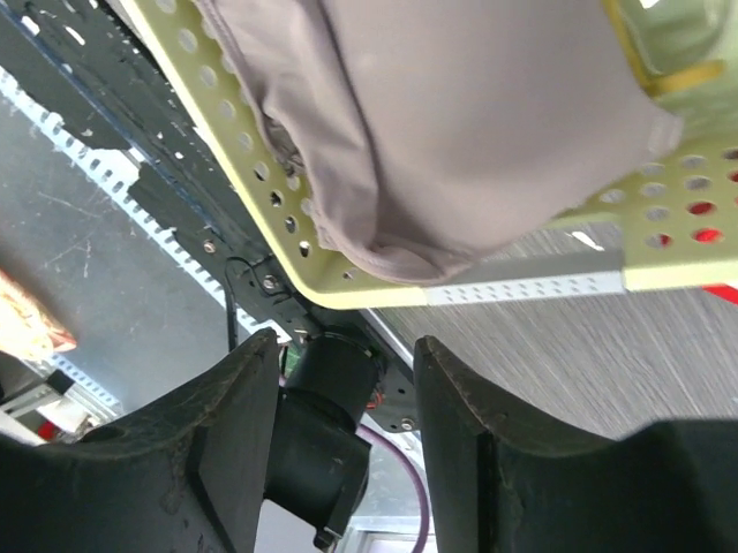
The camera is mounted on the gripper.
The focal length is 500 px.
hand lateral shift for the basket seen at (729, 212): 5.4 in right.
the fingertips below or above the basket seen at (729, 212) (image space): Below.
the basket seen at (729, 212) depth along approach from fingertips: 2.0 in.
